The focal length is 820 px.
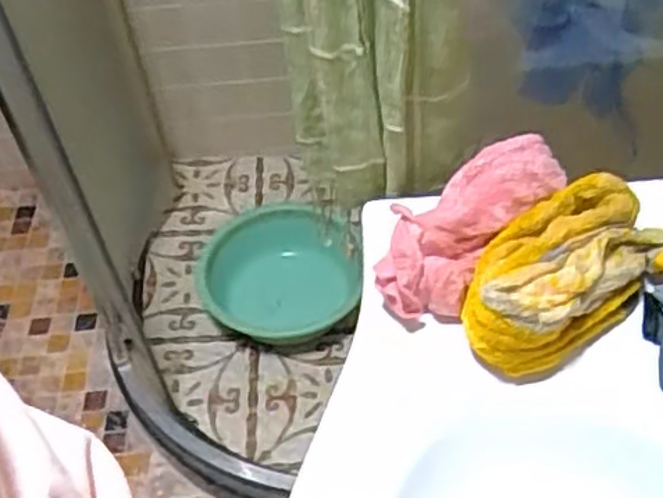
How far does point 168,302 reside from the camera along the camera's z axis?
1874mm

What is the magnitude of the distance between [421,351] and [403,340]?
0.018 m

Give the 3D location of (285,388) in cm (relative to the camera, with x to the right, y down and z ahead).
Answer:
(-9.4, 28.7, 168.4)

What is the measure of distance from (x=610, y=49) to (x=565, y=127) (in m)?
0.098

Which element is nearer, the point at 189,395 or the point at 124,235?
the point at 189,395

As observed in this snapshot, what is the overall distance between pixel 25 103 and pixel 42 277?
103.4cm

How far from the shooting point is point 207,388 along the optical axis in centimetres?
167.1

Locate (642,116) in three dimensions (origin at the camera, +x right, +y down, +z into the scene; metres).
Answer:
(0.387, -0.165, 1.003)

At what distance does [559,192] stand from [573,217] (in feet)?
0.096

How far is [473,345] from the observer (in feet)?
1.962

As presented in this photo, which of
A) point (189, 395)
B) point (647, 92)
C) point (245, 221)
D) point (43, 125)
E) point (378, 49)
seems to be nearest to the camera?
point (378, 49)

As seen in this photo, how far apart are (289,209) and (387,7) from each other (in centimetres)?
126.8

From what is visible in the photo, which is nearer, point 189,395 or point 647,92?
point 647,92

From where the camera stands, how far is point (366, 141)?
2.383 feet

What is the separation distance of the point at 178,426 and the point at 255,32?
2.974 feet

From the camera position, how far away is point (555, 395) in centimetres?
61.0

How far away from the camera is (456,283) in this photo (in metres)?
0.616

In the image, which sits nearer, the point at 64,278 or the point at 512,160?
the point at 512,160

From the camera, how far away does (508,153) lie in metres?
0.673

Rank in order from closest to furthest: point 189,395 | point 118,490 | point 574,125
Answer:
point 118,490 → point 574,125 → point 189,395

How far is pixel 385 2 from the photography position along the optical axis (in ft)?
2.044

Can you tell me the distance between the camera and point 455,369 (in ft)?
2.013

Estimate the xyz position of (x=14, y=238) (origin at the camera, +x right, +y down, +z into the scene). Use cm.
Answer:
(-81.6, -2.7, 214.4)
